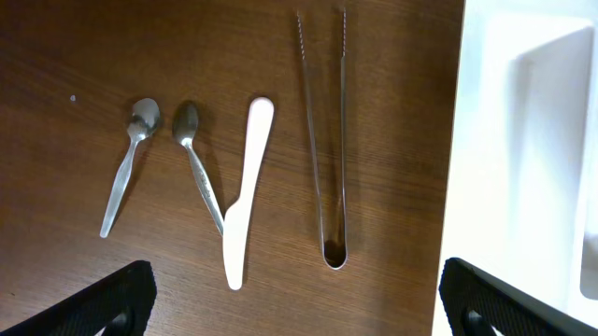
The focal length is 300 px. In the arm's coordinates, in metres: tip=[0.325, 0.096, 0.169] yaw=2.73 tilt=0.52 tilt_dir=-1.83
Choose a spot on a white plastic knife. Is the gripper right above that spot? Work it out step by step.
White plastic knife: pixel (237, 215)
Where the gripper would land: (315, 217)
Error right in the image ≈ -0.071 m
Error up in the image ≈ 0.001 m
Image right, in the arm's axes = (cos(yaw), sin(yaw)) = (cos(2.73), sin(2.73)) = (-0.916, 0.400)
Image up, in the arm's axes = (-sin(yaw), cos(yaw)) = (-0.400, -0.916)
Move = error right × image right + error up × image up = -0.071 × (-0.916, 0.400) + 0.001 × (-0.400, -0.916) = (0.065, -0.029) m
Target = tip + move = (0.325, 0.096) + (0.065, -0.029) = (0.390, 0.067) m
Length of the move = √(0.065² + (-0.029)²) = 0.071 m
Lined up (within 0.02 m)? 0.071 ≥ 0.02, so no
